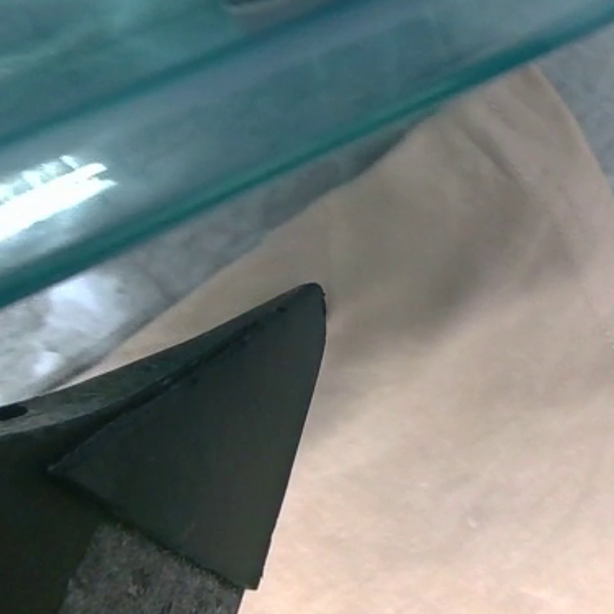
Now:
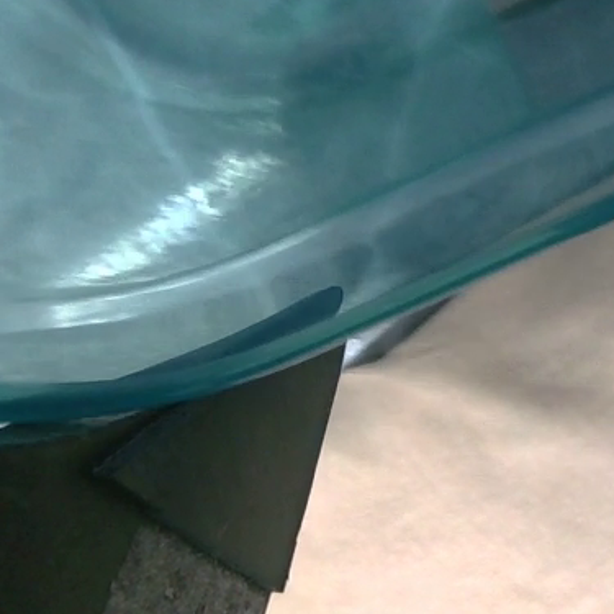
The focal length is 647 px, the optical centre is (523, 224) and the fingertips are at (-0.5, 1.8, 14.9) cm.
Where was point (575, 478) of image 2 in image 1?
[336, 489]
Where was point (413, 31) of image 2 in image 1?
out of view
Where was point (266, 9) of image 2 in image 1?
out of view
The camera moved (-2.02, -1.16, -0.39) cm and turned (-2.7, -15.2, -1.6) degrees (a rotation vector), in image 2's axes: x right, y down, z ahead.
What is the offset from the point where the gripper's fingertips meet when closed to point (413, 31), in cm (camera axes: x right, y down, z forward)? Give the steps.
In image 1: out of view, so can't triangulate
Depth ≈ 14.3 cm
Right of the camera = (x − centre x) × depth ÷ focal length = (413 − 523) × 14.3 ÷ 647 = -2.4 cm
Down from the camera = (y − centre y) × depth ÷ focal length = (31 − 224) × 14.3 ÷ 647 = -4.3 cm
Offset = (right, down, depth) − fingertips = (-2.4, -4.3, 14.3) − (-0.5, 1.8, 14.9) = (-1.9, -6.1, -0.6) cm
Would the fingertips close on that exact spot? no
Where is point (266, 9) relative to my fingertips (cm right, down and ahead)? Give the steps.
In image 1: out of view, so can't triangulate
Depth ≈ 13.9 cm
Right of the camera = (x − centre x) × depth ÷ focal length = (266 − 523) × 13.9 ÷ 647 = -5.5 cm
Down from the camera = (y − centre y) × depth ÷ focal length = (9 − 224) × 13.9 ÷ 647 = -4.6 cm
Offset = (right, down, depth) − fingertips = (-5.5, -4.6, 13.9) − (-0.5, 1.8, 14.9) = (-5.0, -6.4, -1.0) cm
Would the fingertips close on that exact spot? no
